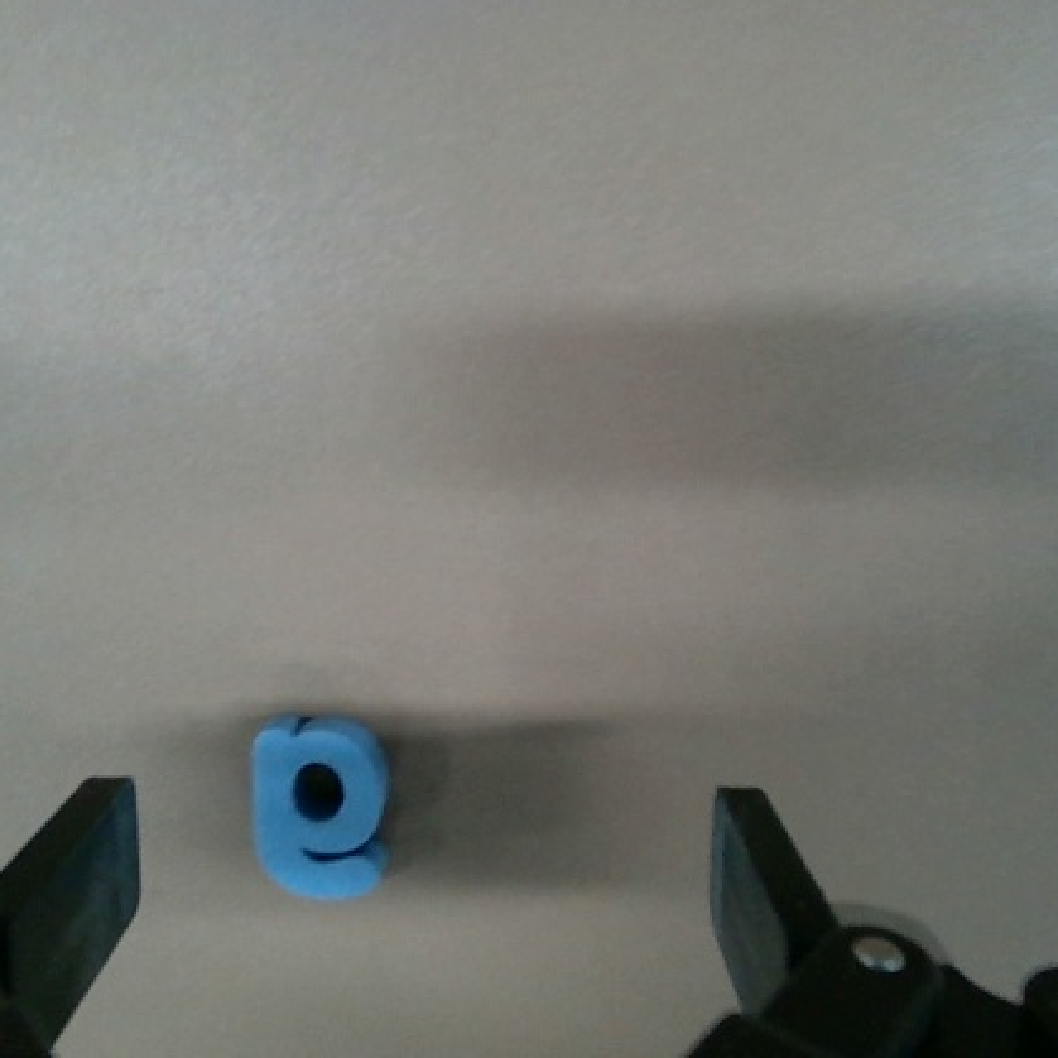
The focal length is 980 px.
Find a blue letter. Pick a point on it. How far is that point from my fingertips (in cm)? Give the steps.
Where the fingertips would meet: pixel (426, 832), depth ≈ 16.4 cm
Blue letter: pixel (319, 768), depth ≈ 18.1 cm
Ahead = object depth - fingertip depth = 18.1 - 16.4 = 1.7 cm
Right of the fingertips ≈ -2.1 cm
Down from the fingertips ≈ -0.5 cm
Total distance = √(ahead² + right² + down²) = √(1.7² + (-2.1)² + (-0.5)²) = 2.7 cm
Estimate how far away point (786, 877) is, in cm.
12.1
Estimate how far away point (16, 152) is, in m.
0.171
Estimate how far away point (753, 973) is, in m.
0.125
